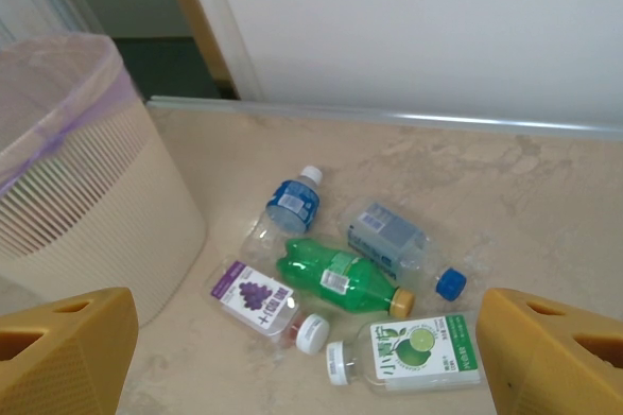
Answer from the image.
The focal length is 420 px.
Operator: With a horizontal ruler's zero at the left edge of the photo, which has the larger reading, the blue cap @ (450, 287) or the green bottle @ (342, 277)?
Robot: the blue cap
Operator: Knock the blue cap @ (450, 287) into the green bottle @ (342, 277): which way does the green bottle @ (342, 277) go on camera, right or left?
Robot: left
